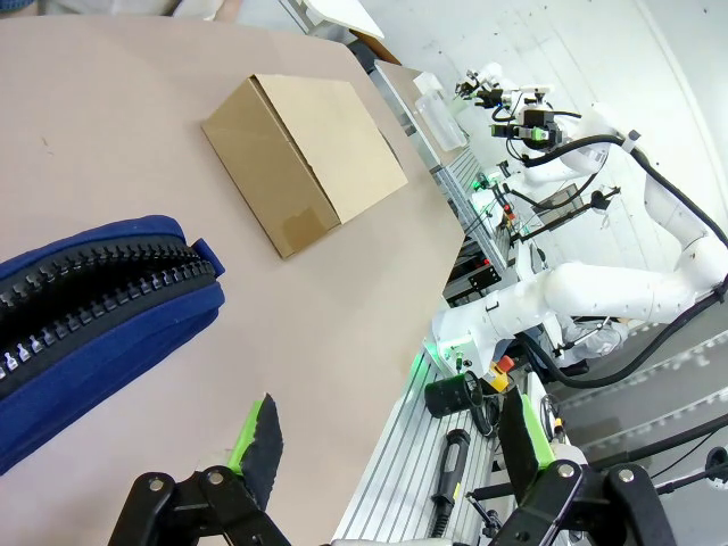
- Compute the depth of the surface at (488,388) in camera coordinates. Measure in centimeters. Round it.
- 104 centimeters
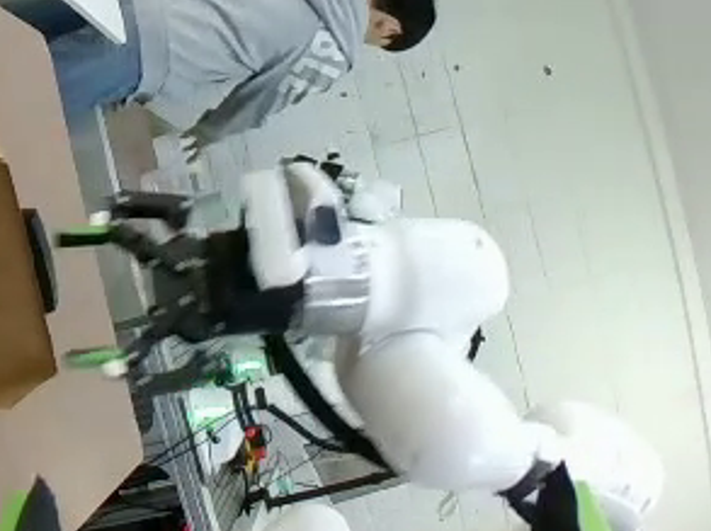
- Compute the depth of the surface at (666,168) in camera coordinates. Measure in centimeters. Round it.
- 347 centimeters
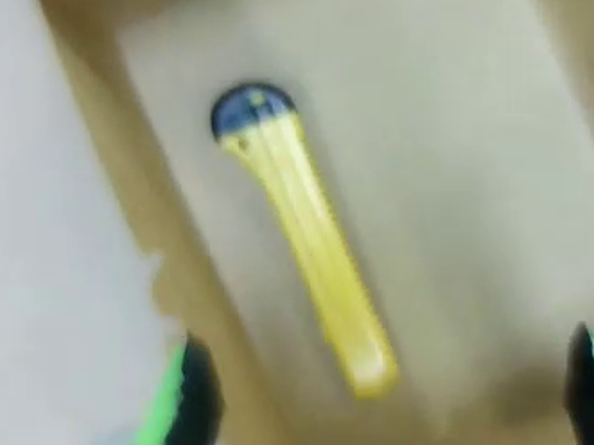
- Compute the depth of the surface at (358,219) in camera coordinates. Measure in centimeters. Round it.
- 28 centimeters
